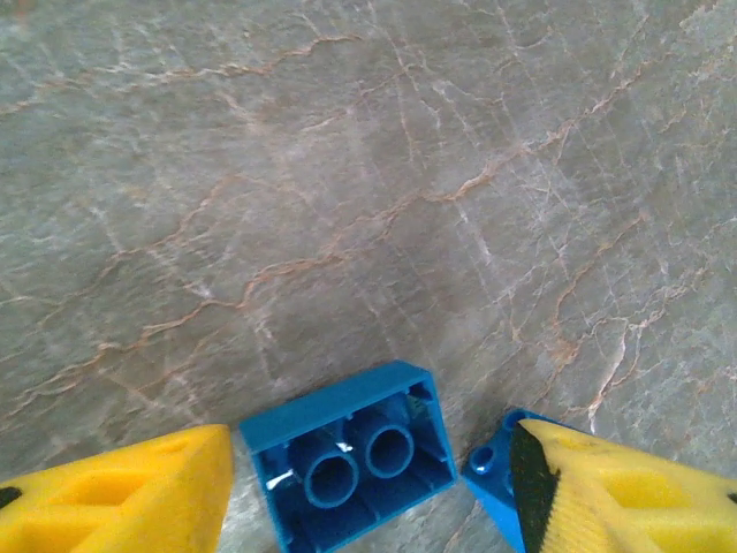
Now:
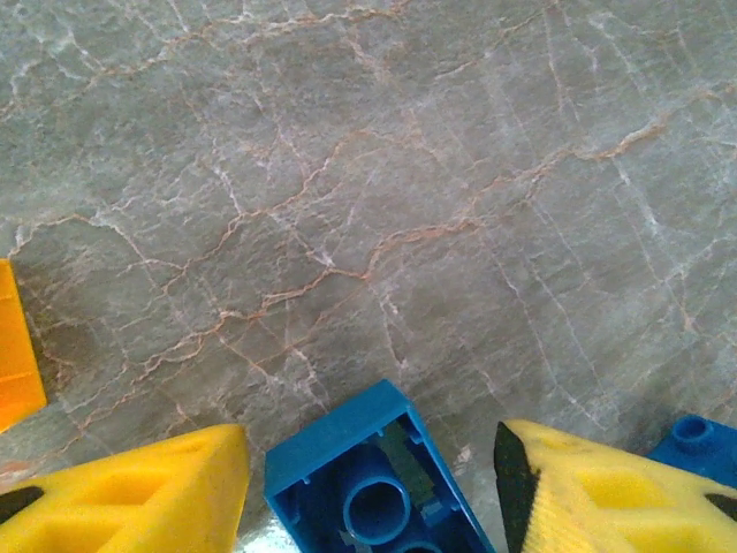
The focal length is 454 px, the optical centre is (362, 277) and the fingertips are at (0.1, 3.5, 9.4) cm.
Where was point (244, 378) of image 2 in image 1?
[124, 405]
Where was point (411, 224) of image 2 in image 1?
[283, 258]
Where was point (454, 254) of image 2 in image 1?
[321, 283]
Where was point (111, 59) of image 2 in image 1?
out of view
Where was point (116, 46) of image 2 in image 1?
out of view
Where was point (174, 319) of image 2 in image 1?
[50, 353]
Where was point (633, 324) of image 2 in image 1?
[473, 337]
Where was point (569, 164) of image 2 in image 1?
[419, 205]
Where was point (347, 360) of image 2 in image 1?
[225, 381]
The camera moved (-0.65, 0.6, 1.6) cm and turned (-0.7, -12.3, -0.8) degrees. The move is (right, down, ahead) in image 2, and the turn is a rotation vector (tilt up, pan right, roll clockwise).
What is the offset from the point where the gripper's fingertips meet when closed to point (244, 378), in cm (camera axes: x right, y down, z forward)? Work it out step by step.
Match in image 1: (124, 405)
Lens distortion: small
Corrected for the turn = (124, 405) rotated by (0.7, 12.3, 0.8) degrees = (236, 386)
Shift in x = 236 − 244 = -8 px, too small to triangulate
Depth ≈ 10.2 cm
Right of the camera = (x − centre x) × depth / focal length = (244 − 362) × 10.2 / 454 = -2.7 cm
Down from the camera = (y − centre y) × depth / focal length = (378 − 277) × 10.2 / 454 = 2.3 cm
Offset = (right, down, depth) − fingertips = (-2.7, 2.3, 10.2) − (0.1, 3.5, 9.4) = (-2.8, -1.2, 0.8) cm
Would the fingertips close on that exact spot? maybe
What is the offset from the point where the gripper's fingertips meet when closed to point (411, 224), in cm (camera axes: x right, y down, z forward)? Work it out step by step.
Match in image 1: (283, 258)
Lens distortion: small
Corrected for the turn = (283, 258) rotated by (0.7, 12.3, 0.8) degrees = (382, 252)
Shift in x = 382 − 411 = -29 px
Pixels from centre = 382 − 362 = 20 px
Depth = (focal length × move right − pixels from centre × move ahead) / shift = (454 × (-0.65) − 20 × 1.6) / (-29) = (-295.1 − 32) / (-29) = -327.1 / (-29) = 11.3 cm
Right of the camera = (x − centre x) × depth / focal length = (411 − 362) × 11.3 / 454 = 1.2 cm
Down from the camera = (y − centre y) × depth / focal length = (224 − 277) × 11.3 / 454 = -1.3 cm
Offset = (right, down, depth) − fingertips = (1.2, -1.3, 11.3) − (0.1, 3.5, 9.4) = (1.1, -4.8, 1.9) cm
Would the fingertips close on that exact spot? no
